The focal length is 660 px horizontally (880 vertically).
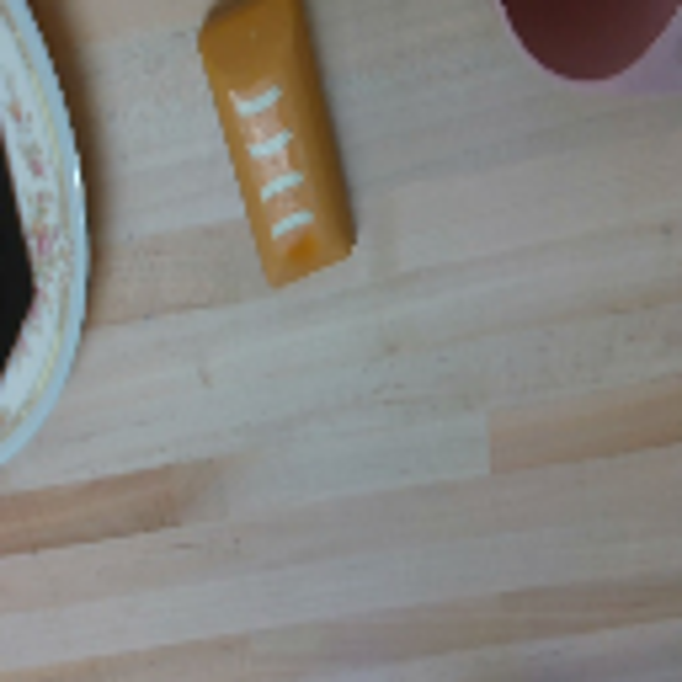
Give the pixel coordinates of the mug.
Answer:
[599,34]

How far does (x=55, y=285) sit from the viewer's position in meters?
0.301
